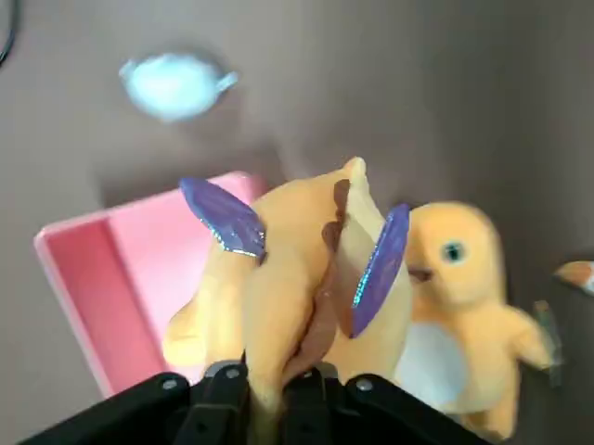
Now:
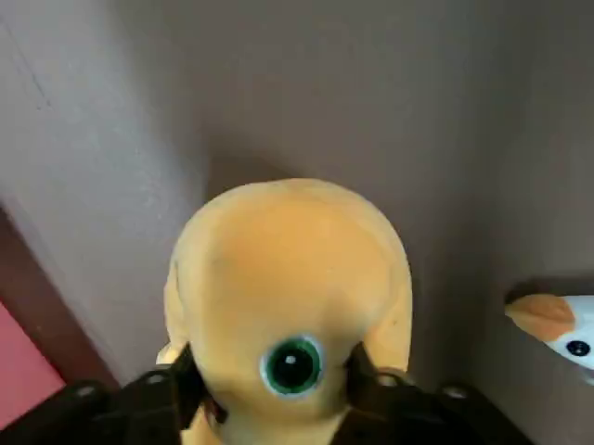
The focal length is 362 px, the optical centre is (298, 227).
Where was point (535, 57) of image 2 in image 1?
[530, 147]
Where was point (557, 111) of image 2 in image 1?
[549, 166]
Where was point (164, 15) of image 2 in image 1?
[382, 152]
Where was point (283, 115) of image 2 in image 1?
[427, 182]
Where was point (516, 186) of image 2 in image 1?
[541, 202]
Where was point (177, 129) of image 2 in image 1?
[384, 193]
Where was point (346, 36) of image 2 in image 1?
[450, 150]
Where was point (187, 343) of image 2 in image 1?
on the gripper
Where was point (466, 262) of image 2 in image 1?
[527, 246]
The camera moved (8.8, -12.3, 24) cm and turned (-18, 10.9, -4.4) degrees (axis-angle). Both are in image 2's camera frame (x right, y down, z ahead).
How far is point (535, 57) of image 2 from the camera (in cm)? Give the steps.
Same point in image 1: (530, 147)
Lens distortion: small
Corrected for the turn = (530, 147) rotated by (18, -10.9, 4.4) degrees = (472, 47)
Shift in x = 472 − 535 = -63 px
Pixels from centre = 472 − 298 = 174 px
Depth = (focal length × move right − pixels from centre × move ahead) / shift = (362 × 8.8 − 174 × 24) / (-63) = (3185.6 − 4176) / (-63) = -990.4 / (-63) = 15.7 cm
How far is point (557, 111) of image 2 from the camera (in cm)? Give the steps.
Same point in image 1: (549, 166)
Lens distortion: small
Corrected for the turn = (549, 166) rotated by (18, -10.9, 4.4) degrees = (484, 70)
Shift in x = 484 − 557 = -73 px
Pixels from centre = 484 − 298 = 186 px
Depth = (focal length × move right − pixels from centre × move ahead) / shift = (362 × 8.8 − 186 × 24) / (-73) = (3185.6 − 4464) / (-73) = -1278.4 / (-73) = 17.5 cm
